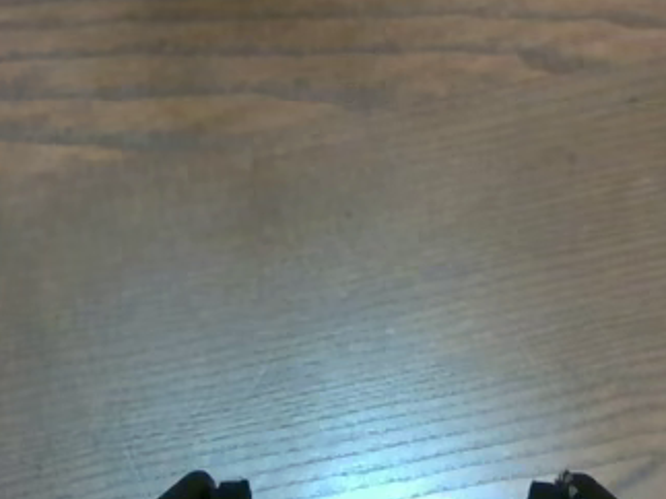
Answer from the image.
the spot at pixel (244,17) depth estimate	0.268 metres.
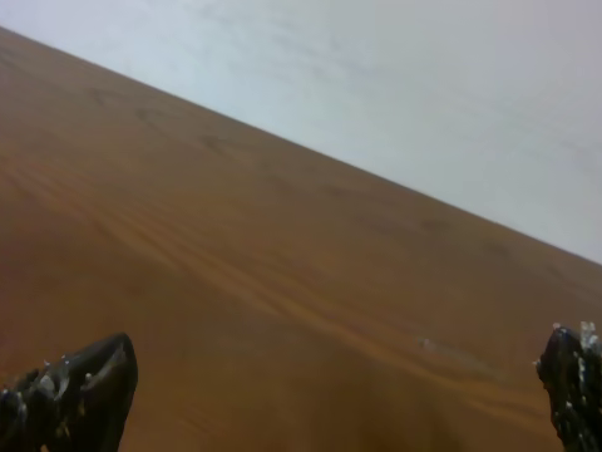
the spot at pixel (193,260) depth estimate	0.370 metres.
